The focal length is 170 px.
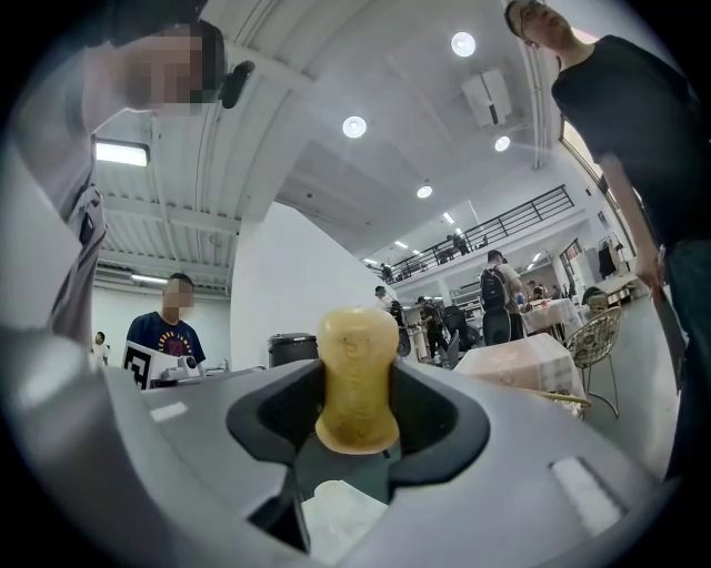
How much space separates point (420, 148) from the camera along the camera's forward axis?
13.877 feet

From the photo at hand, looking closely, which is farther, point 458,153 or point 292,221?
point 458,153

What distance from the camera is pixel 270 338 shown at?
177.6cm

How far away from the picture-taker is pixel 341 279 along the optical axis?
3516 mm

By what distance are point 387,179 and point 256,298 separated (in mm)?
5739

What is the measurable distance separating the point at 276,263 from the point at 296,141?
1820mm

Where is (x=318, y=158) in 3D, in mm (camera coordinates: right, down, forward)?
(-1252, -3641, 4332)

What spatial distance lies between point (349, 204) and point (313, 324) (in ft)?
17.588

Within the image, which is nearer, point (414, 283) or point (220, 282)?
point (220, 282)

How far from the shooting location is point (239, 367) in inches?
48.21

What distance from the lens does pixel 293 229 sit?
3.002m

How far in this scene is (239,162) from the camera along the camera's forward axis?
47.77 inches

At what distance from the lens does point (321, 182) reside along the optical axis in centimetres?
519.0

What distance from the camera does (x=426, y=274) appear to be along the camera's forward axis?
236.45 inches

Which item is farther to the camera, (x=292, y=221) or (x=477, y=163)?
(x=477, y=163)

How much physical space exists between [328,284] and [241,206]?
6.386ft

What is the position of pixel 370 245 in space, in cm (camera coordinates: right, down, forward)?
(57.6, -180.2, 896.9)
